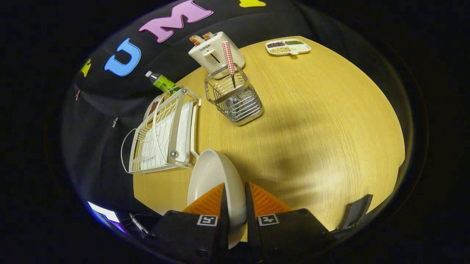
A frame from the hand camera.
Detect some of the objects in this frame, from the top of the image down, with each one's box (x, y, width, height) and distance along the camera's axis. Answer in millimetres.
white toaster: [188, 32, 57, 46]; 241 mm
red checkered handle utensil: [222, 41, 13, 35]; 179 mm
metal wire basket: [205, 63, 59, 62]; 194 mm
green bottle: [145, 71, 35, 24]; 354 mm
white dish rack: [121, 85, 80, 89]; 372 mm

